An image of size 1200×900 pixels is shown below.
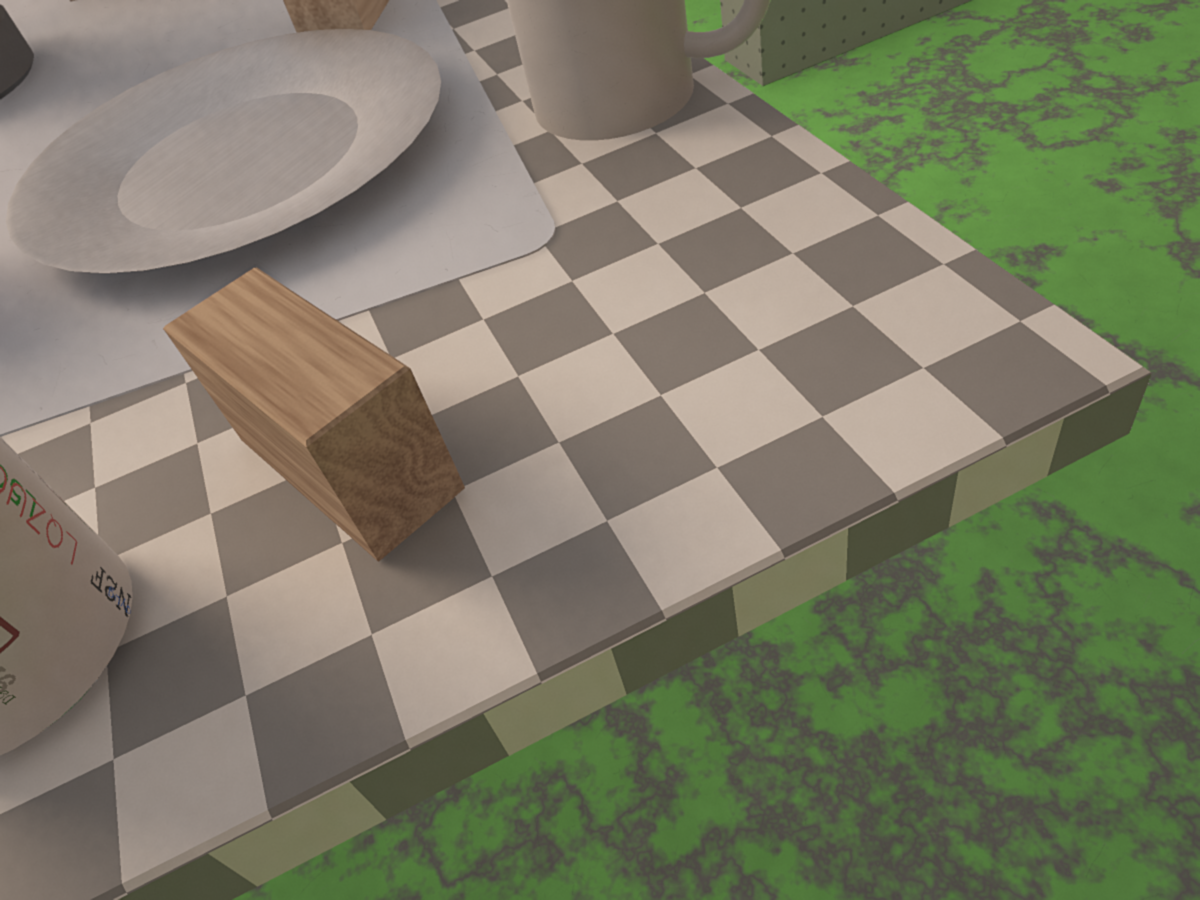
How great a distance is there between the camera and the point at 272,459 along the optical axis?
0.892ft

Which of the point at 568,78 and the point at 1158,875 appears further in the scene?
the point at 1158,875

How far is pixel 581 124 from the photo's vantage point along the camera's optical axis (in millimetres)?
380

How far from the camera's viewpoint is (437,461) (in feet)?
0.82

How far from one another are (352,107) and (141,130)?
0.360 ft

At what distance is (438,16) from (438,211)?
0.643 feet

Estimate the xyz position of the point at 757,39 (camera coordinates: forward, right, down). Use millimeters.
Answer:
(1636, 284, -740)

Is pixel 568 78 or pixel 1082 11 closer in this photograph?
pixel 568 78

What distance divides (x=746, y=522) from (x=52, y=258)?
11.97 inches

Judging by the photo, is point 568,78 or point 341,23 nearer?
point 568,78

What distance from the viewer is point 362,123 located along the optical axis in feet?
1.38

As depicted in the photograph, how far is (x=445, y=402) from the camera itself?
0.29 metres

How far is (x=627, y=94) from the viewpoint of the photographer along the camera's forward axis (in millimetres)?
369

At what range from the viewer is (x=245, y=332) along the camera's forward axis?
0.25 metres

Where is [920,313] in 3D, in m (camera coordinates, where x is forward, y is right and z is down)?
(0.280, 0.099, -0.042)

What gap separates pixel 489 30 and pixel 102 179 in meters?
0.20

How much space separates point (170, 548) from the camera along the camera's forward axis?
10.66 inches
